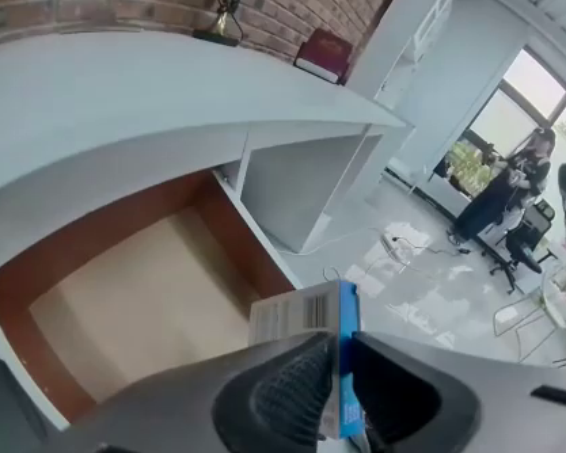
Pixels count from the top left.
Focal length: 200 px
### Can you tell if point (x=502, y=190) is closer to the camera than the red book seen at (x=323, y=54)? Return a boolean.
false

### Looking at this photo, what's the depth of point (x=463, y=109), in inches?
around 56.9 in

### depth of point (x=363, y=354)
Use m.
around 0.086 m

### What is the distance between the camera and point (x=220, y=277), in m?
around 0.320 m

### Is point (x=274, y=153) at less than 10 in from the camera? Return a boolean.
false

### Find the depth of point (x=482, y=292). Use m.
around 1.173 m

